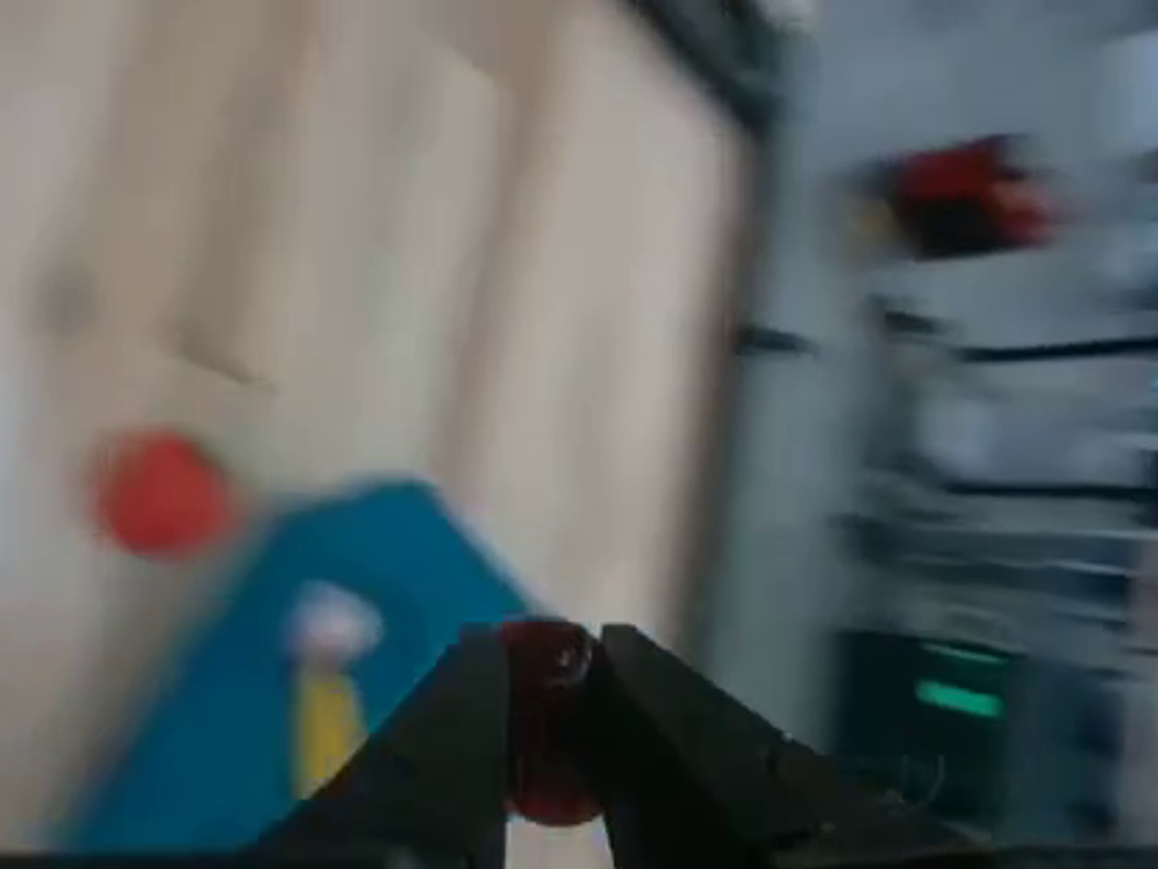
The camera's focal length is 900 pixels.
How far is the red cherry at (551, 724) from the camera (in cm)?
10.5
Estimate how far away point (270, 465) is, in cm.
34.8
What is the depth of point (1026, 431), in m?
3.468
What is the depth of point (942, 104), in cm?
351.1
